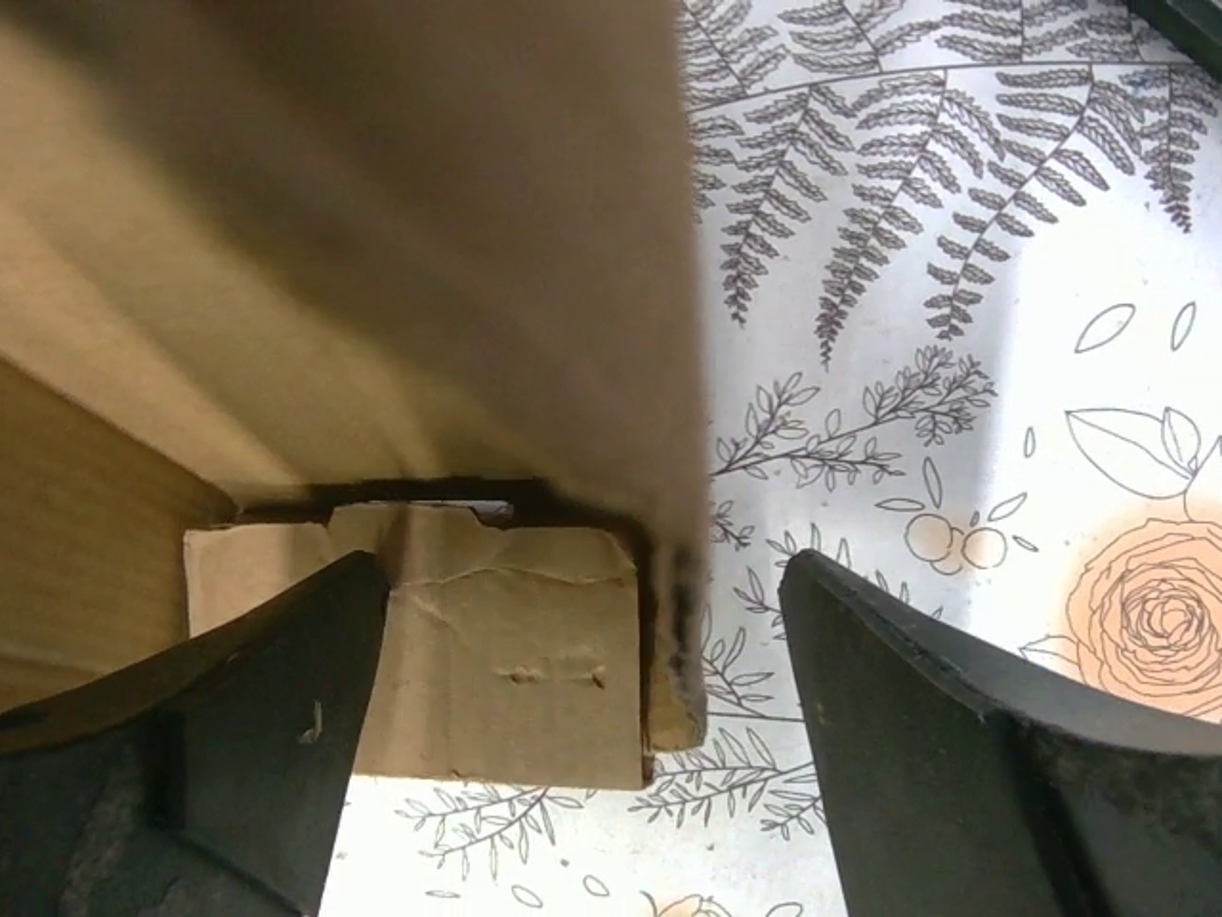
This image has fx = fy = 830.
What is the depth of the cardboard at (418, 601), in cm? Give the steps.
True size ≈ 4.9 cm
Endpoints: (411, 773), (422, 506)
Size in pixels = √((422 - 411)² + (773 - 506)²) = 267 px
Depth = focal length · true size / size in pixels = 830 · 4.9 / 267 = 15.2 cm
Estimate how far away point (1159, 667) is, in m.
0.157
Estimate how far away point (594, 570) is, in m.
0.142
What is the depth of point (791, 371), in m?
0.160
